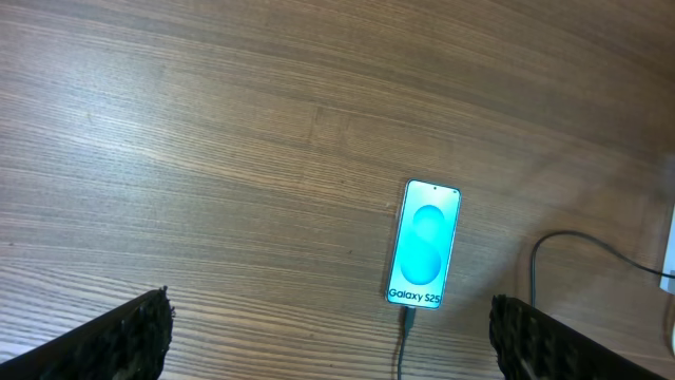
From where the picture was taken, the point at 389,342 is about forty centimetres away.
The z-distance from the camera to the point at 211,253 is thirty-six centimetres.
The estimated depth of the point at 38,33 from the camera is thirty-three centimetres.
The distance from the point at 211,253 to the point at 38,33 is twenty-seven centimetres.
The straight-line distance between the point at 214,216 and the point at 599,136 is fifty-one centimetres.
The point at 529,154 has a depth from the camera of forty-four centimetres.
From the camera's viewpoint, the closer of the point at 599,136 and the point at 148,358 is the point at 148,358.
